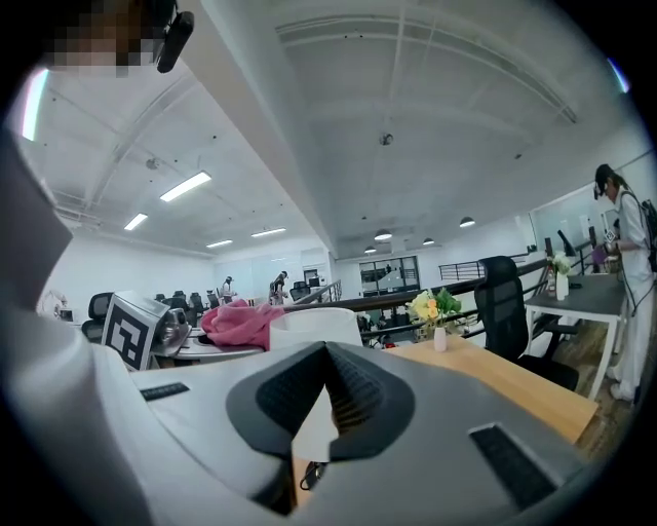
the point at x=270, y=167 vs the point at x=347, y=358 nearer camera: The point at x=347, y=358.
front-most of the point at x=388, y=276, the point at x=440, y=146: The point at x=440, y=146.
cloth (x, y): x=238, y=323
